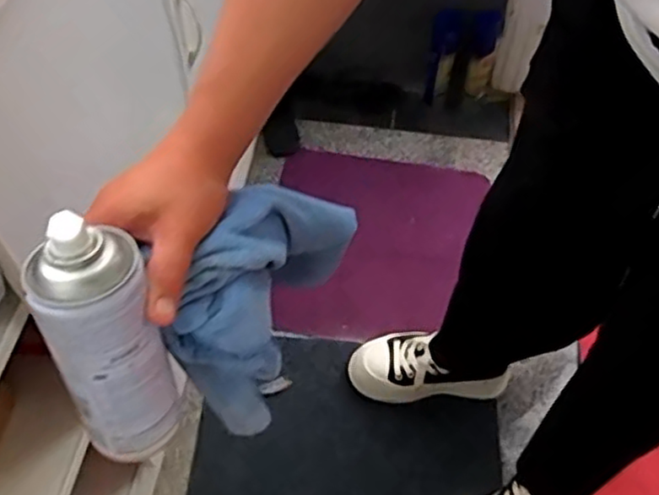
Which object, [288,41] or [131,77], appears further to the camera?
[131,77]

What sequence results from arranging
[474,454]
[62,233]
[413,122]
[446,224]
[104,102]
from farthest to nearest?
1. [413,122]
2. [446,224]
3. [474,454]
4. [104,102]
5. [62,233]

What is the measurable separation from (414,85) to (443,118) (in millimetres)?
94

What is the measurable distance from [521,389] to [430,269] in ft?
0.89

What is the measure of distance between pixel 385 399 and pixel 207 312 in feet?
2.27

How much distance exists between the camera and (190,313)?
1.369 ft

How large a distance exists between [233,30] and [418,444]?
2.550 ft

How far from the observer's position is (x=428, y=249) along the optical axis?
49.63 inches

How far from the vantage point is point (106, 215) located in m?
0.41

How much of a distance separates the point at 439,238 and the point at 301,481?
0.51 meters

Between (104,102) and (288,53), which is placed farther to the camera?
(104,102)

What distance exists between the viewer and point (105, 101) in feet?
2.50

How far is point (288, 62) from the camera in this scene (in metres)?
0.41

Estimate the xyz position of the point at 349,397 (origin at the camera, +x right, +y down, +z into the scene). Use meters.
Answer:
(0.033, 0.245, 1.098)

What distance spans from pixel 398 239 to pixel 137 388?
909 mm

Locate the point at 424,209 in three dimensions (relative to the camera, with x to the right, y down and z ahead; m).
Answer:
(0.184, -0.072, 1.298)

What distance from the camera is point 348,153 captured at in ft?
4.43

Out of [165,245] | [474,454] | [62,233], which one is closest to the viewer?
[62,233]

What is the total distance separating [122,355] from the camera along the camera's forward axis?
0.39 m

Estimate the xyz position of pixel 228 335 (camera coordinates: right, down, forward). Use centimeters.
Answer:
(-6.4, 5.6, 42.2)

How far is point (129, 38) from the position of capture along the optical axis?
748 millimetres

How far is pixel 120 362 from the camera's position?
39.0cm

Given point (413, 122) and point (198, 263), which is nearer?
point (198, 263)
